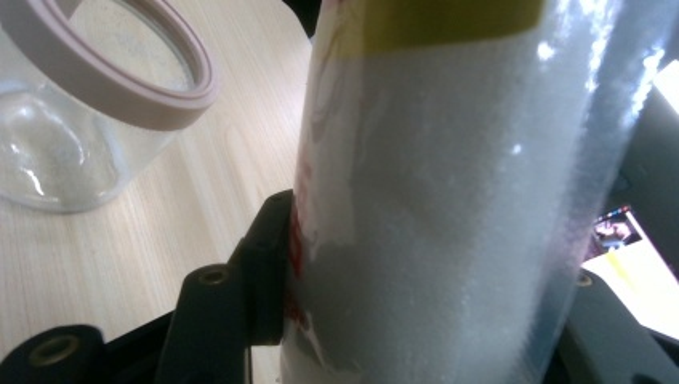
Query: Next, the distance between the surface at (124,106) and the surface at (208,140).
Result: 16.9 cm
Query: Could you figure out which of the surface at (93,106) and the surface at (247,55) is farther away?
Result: The surface at (247,55)
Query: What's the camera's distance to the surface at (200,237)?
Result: 22.9 cm
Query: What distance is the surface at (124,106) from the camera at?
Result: 12.1 cm
